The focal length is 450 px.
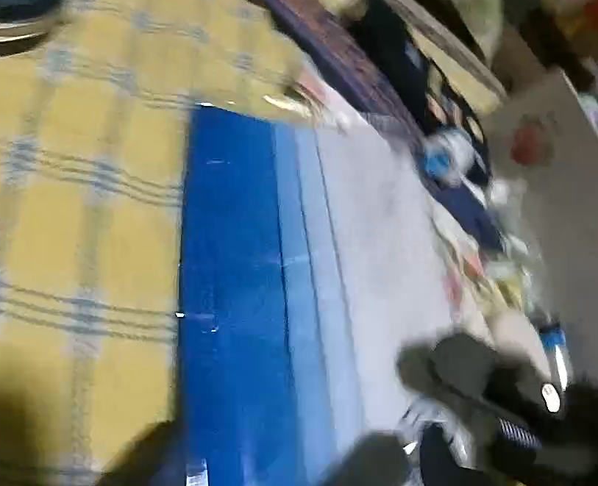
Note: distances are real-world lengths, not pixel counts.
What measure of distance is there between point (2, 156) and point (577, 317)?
0.35 metres

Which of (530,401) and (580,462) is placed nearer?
(530,401)

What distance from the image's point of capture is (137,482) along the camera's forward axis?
0.282 ft

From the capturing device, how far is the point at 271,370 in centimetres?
13.8

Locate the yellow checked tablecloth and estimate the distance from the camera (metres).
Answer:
(28,223), 0.115 metres

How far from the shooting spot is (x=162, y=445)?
10.3cm

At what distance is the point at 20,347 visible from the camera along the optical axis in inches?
3.91

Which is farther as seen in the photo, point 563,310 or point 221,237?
point 563,310

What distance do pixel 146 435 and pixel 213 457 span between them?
0.067 feet

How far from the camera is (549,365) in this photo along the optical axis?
0.26 m

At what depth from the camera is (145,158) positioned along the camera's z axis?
151 millimetres

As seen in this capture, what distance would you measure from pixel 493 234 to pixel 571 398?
212mm

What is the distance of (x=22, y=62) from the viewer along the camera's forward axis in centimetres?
13.3

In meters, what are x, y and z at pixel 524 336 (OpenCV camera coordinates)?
(0.133, 0.051, 0.241)

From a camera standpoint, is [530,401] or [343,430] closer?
[530,401]

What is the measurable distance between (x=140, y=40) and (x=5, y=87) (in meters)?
0.07

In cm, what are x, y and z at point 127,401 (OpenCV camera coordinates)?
(-4.7, 4.2, 11.1)

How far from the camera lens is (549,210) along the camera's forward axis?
1.106ft

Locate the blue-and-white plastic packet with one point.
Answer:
(278,312)
